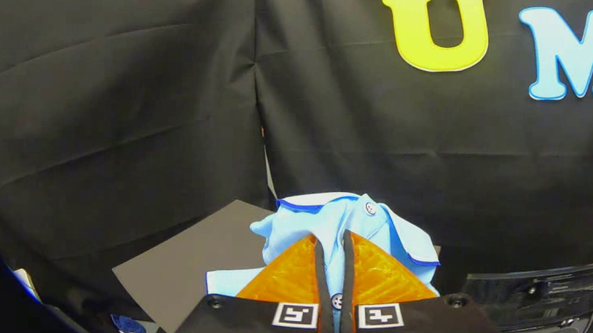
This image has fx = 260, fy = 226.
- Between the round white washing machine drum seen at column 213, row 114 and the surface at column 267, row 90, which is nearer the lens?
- I don't see any round white washing machine drum in this image.
